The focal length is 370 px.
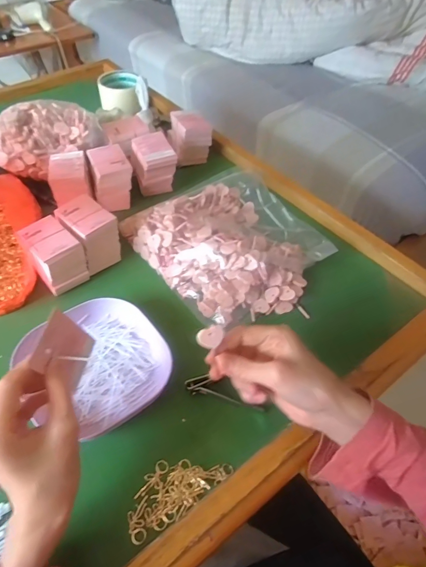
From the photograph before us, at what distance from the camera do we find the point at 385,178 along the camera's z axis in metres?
0.972

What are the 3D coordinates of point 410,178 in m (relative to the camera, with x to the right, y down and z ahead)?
(0.482, -0.255, 0.956)

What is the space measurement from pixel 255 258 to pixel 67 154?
0.312 meters

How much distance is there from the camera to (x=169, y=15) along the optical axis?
1.507 metres

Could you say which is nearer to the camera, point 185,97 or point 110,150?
point 110,150

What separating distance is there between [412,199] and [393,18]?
627 mm

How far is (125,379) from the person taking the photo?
0.382m

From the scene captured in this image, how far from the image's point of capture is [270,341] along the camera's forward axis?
31.6 centimetres

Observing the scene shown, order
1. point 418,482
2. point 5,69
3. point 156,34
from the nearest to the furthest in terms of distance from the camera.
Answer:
point 418,482, point 156,34, point 5,69

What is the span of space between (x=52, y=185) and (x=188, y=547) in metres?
0.450

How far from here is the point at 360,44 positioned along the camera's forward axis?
4.004 ft

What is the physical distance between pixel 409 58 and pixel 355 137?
38.5 centimetres

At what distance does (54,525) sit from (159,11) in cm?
180.1

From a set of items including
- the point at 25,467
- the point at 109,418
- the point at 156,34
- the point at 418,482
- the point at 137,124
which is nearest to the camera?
the point at 25,467

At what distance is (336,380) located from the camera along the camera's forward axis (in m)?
0.299

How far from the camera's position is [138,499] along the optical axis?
313 mm

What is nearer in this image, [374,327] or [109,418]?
[109,418]

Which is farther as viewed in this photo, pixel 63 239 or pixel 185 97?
pixel 185 97

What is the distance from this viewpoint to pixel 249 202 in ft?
1.825

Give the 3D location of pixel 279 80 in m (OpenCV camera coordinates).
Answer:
(0.203, -0.628, 1.210)

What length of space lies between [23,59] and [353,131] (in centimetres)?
167.7

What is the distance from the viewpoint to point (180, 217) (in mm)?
489

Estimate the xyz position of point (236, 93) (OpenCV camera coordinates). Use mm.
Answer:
(69, -589, 1206)
